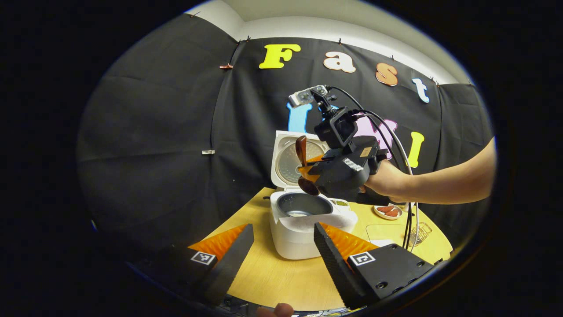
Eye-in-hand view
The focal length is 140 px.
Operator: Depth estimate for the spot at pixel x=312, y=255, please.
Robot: 32.6 centimeters
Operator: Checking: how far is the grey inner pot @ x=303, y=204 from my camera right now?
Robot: 55.5 centimeters
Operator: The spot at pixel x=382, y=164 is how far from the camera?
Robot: 22.4 centimeters
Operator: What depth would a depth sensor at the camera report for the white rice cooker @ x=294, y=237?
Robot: 29.5 centimeters
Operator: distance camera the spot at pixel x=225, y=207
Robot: 98.9 centimeters
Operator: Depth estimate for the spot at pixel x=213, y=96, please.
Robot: 80.1 centimeters
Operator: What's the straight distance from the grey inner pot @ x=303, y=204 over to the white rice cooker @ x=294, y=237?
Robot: 26.7 centimeters
